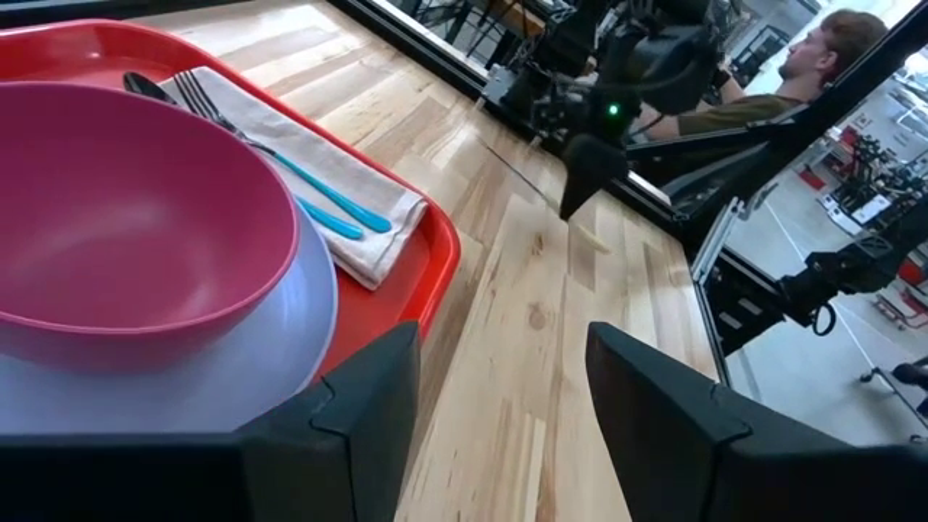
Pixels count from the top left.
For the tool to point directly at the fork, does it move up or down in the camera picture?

The answer is up.

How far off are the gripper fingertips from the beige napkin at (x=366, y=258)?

Distance is 26.1 centimetres.

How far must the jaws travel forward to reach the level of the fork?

30.6 centimetres forward.

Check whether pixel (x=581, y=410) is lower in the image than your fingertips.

Yes.

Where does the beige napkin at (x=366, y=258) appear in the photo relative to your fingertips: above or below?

In the photo, the beige napkin at (x=366, y=258) is above the fingertips.

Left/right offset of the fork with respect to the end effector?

It comes to 23.1 centimetres to the left.

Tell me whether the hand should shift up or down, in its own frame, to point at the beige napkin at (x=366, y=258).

Move the gripper down.

